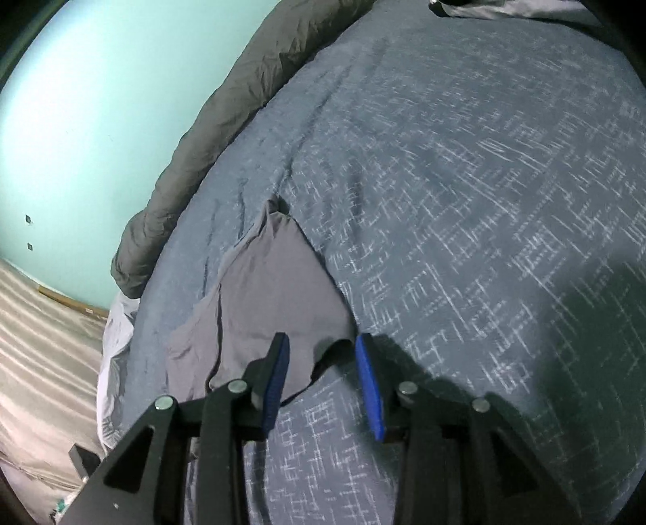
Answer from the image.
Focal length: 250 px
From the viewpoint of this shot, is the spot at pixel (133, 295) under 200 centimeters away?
Yes.
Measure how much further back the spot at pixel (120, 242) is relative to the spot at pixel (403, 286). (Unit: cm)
About 88.6 centimeters.
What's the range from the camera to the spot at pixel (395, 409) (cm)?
About 7.0 centimeters.
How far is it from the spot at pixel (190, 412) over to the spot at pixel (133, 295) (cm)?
About 142.0 centimeters.
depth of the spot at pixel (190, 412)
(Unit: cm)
About 6.7 centimeters.
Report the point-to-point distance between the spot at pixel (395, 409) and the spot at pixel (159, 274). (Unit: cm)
About 101.6 centimeters.
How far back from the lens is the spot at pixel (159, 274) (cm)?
About 83.8 centimeters.
